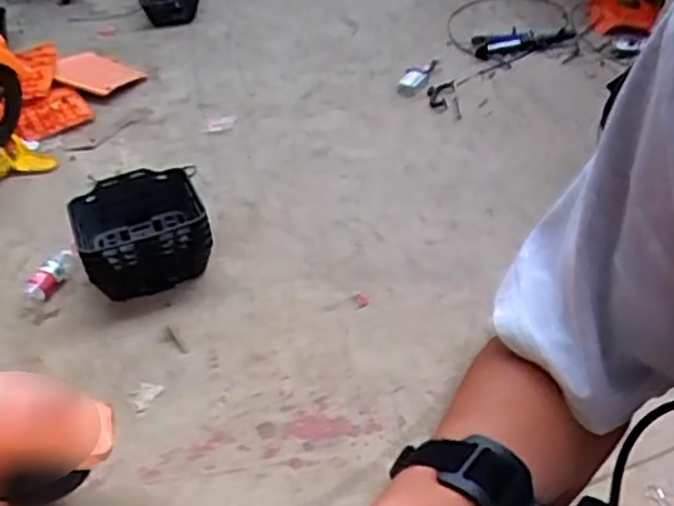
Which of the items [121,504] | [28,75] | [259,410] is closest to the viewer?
[121,504]

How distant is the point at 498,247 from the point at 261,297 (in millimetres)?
651

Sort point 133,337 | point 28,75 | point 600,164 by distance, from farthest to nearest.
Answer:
point 28,75
point 133,337
point 600,164

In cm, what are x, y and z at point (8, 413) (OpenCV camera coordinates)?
(-53.4, 26.1, 113.9)

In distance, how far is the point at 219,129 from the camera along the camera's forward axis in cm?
248.0

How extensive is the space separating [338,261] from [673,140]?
1649 mm

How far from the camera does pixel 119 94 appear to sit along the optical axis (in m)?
2.683

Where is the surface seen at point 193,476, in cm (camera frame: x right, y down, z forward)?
(-29.2, 45.4, 143.6)

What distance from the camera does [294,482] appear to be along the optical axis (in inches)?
55.46

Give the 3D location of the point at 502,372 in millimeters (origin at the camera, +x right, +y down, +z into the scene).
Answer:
(88, 64, 381)

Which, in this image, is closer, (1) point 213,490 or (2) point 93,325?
(1) point 213,490

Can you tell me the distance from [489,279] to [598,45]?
1359mm

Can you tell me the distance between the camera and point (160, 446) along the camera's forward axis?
1482mm

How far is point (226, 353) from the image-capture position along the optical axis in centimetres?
167.8

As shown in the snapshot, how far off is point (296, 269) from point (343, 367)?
1.185ft

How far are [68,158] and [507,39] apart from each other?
1685 mm

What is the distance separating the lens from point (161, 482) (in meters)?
1.426

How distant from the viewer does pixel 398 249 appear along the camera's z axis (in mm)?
1951

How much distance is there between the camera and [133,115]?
2.579 metres

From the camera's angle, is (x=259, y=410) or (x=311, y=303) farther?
(x=311, y=303)

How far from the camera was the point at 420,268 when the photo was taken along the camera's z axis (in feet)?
6.206

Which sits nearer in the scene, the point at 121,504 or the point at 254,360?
the point at 121,504

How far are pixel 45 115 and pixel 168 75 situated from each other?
49.5 cm
